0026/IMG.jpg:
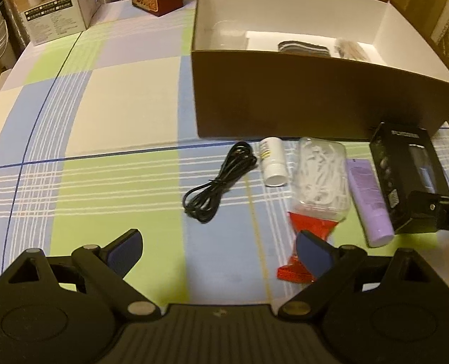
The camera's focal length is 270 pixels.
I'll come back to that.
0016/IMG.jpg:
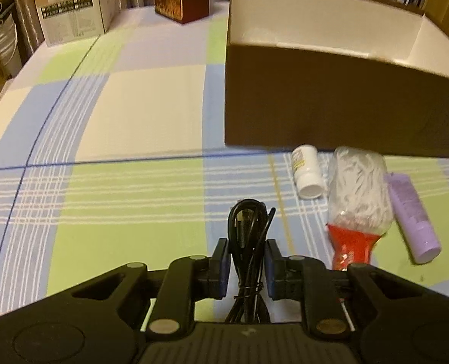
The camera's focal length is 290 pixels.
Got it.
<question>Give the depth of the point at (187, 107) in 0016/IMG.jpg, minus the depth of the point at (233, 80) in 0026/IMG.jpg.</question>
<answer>11.5 centimeters</answer>
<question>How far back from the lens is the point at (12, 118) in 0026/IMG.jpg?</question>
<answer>~31.6 centimeters</answer>
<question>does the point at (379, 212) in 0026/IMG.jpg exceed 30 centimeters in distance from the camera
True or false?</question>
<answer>false</answer>
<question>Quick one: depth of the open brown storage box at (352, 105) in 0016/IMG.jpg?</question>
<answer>~24.2 centimeters</answer>
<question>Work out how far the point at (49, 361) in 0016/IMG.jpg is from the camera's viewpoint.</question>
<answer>~4.3 centimeters</answer>
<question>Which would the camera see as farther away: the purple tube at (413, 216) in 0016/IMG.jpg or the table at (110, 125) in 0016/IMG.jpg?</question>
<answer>the table</answer>
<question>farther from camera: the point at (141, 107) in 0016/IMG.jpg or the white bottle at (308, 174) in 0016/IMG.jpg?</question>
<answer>the point at (141, 107) in 0016/IMG.jpg</answer>
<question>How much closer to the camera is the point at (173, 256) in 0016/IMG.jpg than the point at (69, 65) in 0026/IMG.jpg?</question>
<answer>14.1 centimeters</answer>
